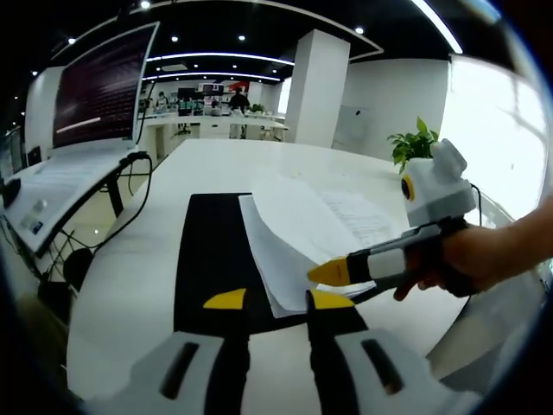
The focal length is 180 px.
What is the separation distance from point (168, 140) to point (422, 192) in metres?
3.64

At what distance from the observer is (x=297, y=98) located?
8.576 ft

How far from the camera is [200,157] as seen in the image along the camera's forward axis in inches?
25.09

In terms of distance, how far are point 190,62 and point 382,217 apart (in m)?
6.75

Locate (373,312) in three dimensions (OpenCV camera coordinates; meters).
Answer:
(0.130, 0.143, 0.193)

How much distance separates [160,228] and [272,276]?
21.4 centimetres

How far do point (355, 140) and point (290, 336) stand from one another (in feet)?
11.88

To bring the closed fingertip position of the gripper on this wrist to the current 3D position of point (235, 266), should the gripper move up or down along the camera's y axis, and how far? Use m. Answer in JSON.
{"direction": "down", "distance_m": 0.024}

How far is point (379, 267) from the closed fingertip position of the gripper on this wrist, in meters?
0.08

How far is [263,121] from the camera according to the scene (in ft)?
8.67

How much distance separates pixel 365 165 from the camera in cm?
99.0

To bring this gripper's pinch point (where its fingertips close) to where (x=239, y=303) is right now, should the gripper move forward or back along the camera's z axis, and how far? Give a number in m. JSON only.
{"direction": "back", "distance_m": 0.029}

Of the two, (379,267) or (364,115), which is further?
(364,115)

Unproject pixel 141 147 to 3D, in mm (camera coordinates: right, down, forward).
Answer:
(-1779, -779, 1767)

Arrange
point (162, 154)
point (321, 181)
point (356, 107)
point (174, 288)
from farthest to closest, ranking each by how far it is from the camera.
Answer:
1. point (356, 107)
2. point (162, 154)
3. point (321, 181)
4. point (174, 288)

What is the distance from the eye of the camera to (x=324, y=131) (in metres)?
2.92

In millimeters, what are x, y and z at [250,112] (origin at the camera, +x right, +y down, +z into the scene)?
(-819, -2725, 4696)

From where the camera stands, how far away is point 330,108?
2700 mm

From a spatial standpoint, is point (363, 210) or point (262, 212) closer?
point (262, 212)

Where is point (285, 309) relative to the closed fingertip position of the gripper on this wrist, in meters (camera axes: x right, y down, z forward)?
(0.005, 0.061, 0.075)

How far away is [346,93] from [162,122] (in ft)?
11.84

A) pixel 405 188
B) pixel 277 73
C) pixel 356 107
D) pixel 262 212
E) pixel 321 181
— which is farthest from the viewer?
pixel 277 73

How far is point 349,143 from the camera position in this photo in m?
3.29

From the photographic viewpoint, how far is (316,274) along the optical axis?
0.558ft

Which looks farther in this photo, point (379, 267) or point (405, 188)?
point (405, 188)

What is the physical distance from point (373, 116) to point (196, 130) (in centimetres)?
446.0

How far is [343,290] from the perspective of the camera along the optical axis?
0.718 feet
